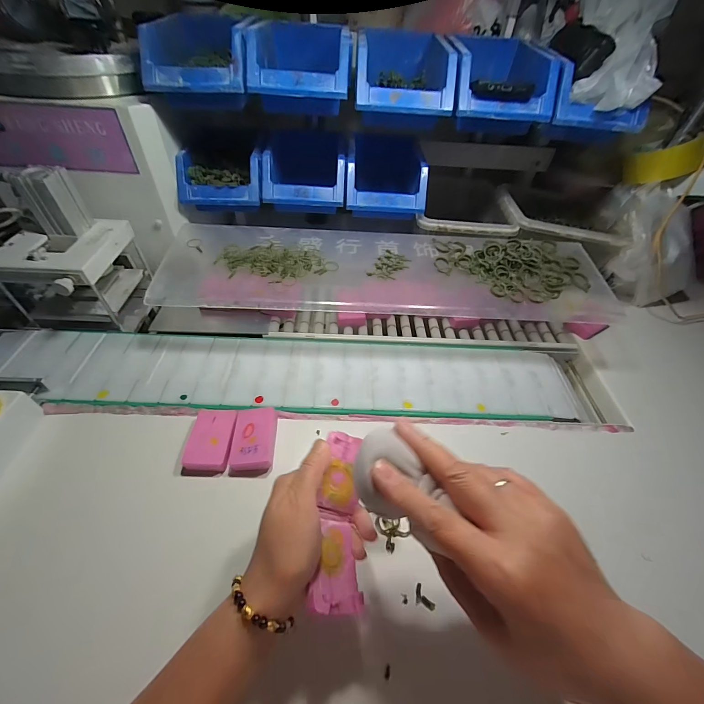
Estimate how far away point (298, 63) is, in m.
0.418
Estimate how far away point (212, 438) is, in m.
0.367
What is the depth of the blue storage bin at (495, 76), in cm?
47.0
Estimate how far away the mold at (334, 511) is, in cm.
27.3
